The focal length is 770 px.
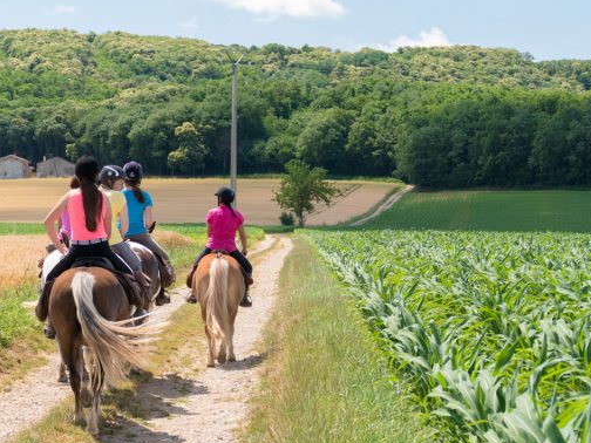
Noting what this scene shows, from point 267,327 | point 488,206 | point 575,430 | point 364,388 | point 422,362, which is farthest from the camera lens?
point 488,206

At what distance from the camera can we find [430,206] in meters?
78.3

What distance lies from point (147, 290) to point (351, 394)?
12.5 feet

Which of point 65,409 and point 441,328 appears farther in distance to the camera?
point 65,409

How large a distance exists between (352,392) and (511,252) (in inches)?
348

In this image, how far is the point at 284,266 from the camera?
26334 millimetres

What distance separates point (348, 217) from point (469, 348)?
6788cm

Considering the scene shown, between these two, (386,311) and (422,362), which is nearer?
(422,362)

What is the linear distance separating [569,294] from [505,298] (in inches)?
24.2

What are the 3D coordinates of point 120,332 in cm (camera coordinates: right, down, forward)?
(-167, 106, 733)

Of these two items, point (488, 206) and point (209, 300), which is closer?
point (209, 300)

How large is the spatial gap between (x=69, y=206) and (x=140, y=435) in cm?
235

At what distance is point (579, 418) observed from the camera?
345 centimetres

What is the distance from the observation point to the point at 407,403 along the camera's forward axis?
19.6 feet

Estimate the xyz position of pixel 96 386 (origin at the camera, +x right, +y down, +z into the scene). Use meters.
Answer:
(-1.93, 1.60, 7.45)

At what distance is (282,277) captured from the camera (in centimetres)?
2258

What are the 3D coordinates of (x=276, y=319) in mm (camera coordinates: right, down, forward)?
(-357, 1809, 14182)

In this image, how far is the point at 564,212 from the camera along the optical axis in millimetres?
71894

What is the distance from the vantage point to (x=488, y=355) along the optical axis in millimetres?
6600

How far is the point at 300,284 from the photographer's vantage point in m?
18.1

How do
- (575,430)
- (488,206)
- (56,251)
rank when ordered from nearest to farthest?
(575,430) → (56,251) → (488,206)

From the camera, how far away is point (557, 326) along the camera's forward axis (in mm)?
5509

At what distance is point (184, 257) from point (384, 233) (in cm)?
906
